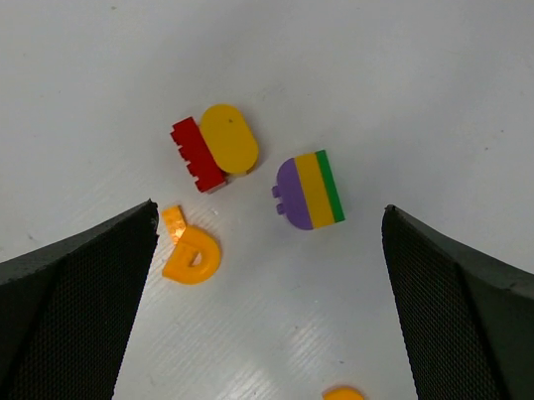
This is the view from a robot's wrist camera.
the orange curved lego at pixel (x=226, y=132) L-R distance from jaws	4.5 centimeters left.
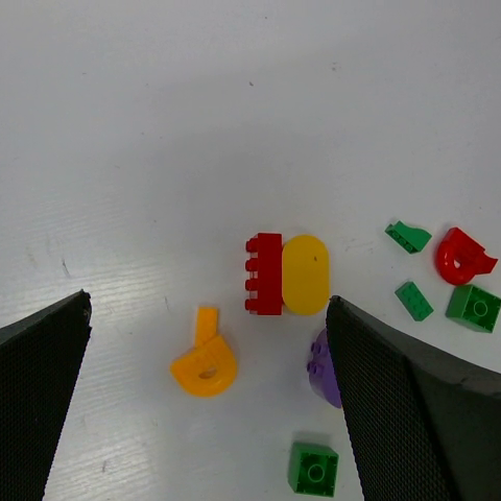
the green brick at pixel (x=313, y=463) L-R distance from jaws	7.6 centimeters right.
